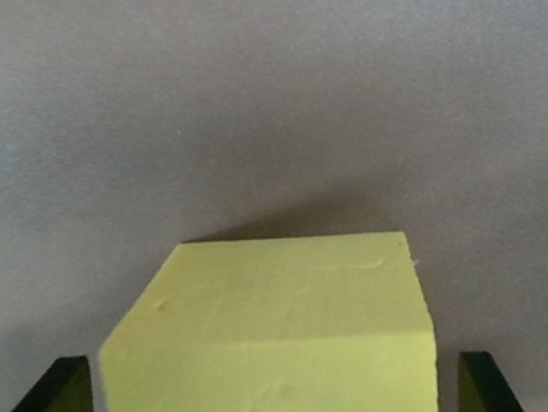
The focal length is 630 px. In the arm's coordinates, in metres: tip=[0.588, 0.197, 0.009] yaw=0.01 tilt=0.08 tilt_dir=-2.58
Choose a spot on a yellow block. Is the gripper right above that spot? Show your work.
Yellow block: at (273, 396)
Where the gripper would land: (275, 365)
Gap right in the picture ≈ 0.006 m
Gap up in the picture ≈ 0.022 m (as if seen from straight overhead; perspective puts the point's pixel below the landing spot)
Picture right, in the arm's axes = (cos(yaw), sin(yaw)) = (cos(0.01), sin(0.01)) = (1.000, 0.010)
Picture up, in the arm's axes = (-sin(yaw), cos(yaw)) = (-0.010, 1.000)
Move = gap right × picture right + gap up × picture up = 0.006 × (1.000, 0.010) + 0.022 × (-0.010, 1.000) = (0.006, 0.022) m
New position = tip + move = (0.588, 0.197) + (0.006, 0.022) = (0.594, 0.219) m
Length of the move = √(0.006² + 0.022²) = 0.023 m
Lined up (within 0.02 m)? 0.023 ≥ 0.02, so no
